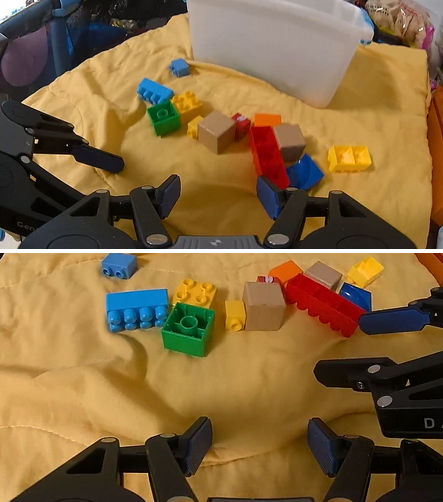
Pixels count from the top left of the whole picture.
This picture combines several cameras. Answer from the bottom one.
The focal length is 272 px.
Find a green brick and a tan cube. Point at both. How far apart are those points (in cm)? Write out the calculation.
Green brick: at (188, 329), depth ~ 17.0 cm
Tan cube: at (262, 306), depth ~ 19.0 cm
Gap in the image plane ~ 5.2 cm
Depth gap = 19.0 - 17.0 = 2.0 cm
Total distance = sqrt(gap in the image plane**2 + depth gap**2) = sqrt(5.2**2 + 2.0**2) = 5.6 cm
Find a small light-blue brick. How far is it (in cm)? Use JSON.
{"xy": [119, 264], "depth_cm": 20.2}
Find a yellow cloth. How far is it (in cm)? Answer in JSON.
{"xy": [59, 395], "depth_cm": 13.3}
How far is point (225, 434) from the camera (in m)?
0.151
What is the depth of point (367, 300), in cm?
23.2
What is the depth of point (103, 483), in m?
0.062
